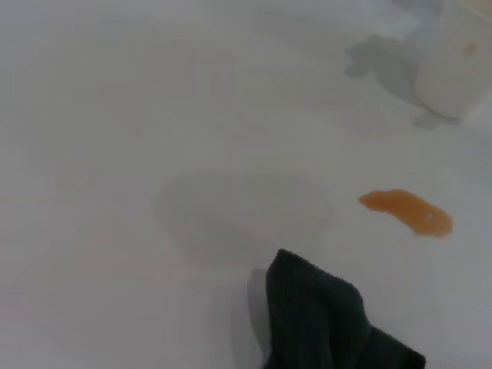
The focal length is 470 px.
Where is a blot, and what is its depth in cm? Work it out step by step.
Position in the image: (407, 211)
Endpoints: (371, 191), (450, 232)
Span in the image = sqrt((450 - 371)^2 + (232 - 191)^2) = 89 px
Physical span: about 5.2 cm
Distance = focal length * physical span / span in the image = 470 * 5.2 / 89 = 27.5 cm
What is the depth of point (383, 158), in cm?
31.9
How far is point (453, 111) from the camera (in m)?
0.354
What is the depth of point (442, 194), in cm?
30.7
